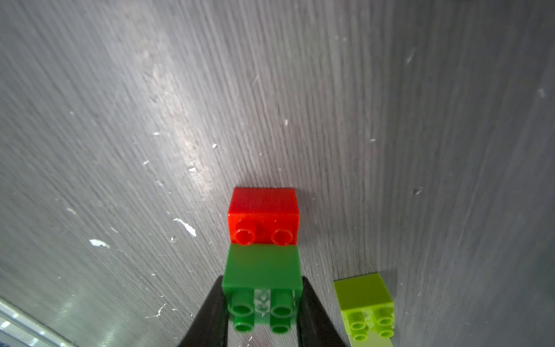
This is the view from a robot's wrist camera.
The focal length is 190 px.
Which one is closer up, the point at column 444, row 295 or the point at column 229, row 308?
A. the point at column 444, row 295
B. the point at column 229, row 308
-> B
What depth does the camera see the point at column 448, row 50 at?
A. 0.133 m
B. 0.070 m
-> B
i need the depth for the point at column 98, row 115
A. 0.030 m
B. 0.050 m
C. 0.083 m
-> C
please estimate depth for the point at column 281, row 251
A. 0.044 m
B. 0.088 m
-> B
What's the range from the camera to the point at column 486, row 51?
A. 0.035 m
B. 0.070 m
-> B
What's the camera depth reading for the point at column 96, row 19?
A. 0.067 m
B. 0.147 m
-> A
Estimate, in the real 3D scene, the distance from the point at column 96, row 19 to the point at column 448, row 50.
A. 0.071 m
B. 0.125 m
C. 0.220 m
D. 0.040 m
-> B
